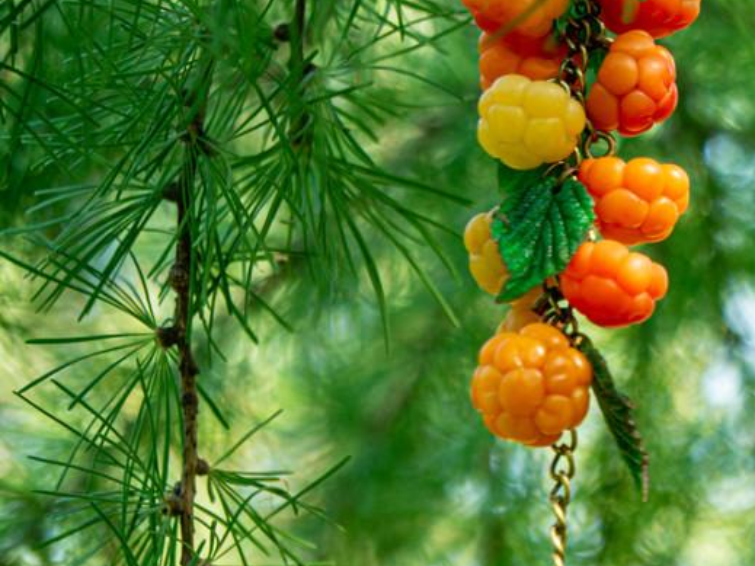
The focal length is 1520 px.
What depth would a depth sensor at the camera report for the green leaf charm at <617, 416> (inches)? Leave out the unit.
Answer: 7.7
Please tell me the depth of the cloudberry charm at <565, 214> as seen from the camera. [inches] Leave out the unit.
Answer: 7.1
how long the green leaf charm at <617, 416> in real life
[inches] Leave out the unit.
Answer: 0.9
